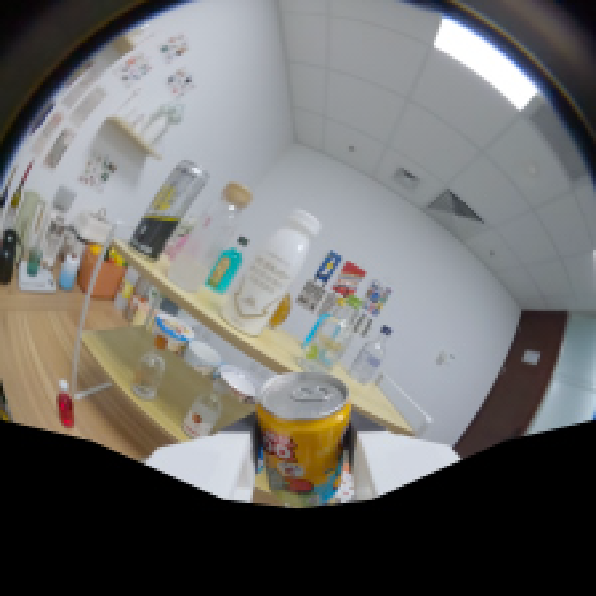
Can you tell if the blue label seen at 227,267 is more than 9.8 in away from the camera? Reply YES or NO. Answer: YES.
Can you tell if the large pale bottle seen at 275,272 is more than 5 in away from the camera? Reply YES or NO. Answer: YES.
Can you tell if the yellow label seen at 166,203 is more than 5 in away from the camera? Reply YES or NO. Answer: YES.
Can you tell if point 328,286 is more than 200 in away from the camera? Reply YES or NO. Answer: NO.
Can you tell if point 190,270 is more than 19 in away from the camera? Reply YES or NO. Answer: NO.
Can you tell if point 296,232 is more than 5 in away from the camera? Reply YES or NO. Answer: YES.
